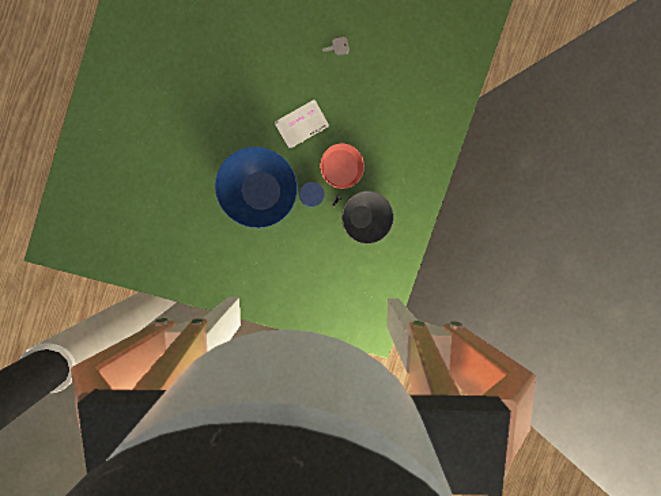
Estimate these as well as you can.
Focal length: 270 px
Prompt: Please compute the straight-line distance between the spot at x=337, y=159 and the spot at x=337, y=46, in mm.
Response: 200

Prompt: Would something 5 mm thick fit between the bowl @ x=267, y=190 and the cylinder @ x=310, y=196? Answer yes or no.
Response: yes

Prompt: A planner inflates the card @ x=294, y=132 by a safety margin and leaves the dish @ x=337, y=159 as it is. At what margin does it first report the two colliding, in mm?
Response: 40

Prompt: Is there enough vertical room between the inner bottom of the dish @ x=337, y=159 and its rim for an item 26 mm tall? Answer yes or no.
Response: no

